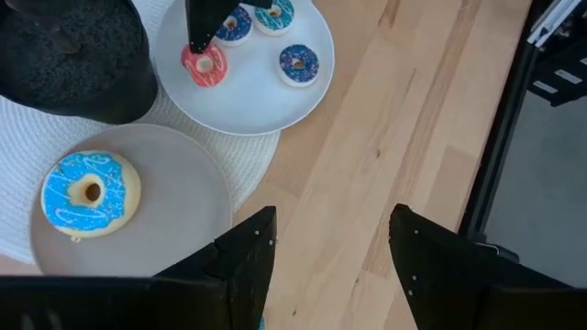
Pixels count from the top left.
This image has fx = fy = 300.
Query: From which side should air be blown at the mini light-blue donut located at (83, 218) to move it away from the photo's middle, left or right?
a) right
b) left
Result: a
Query: Shove the mini blue donut located at (298, 59) away from the mini light-blue donut located at (83, 218): does it go right or left in this picture?
a) left
b) right
Result: b
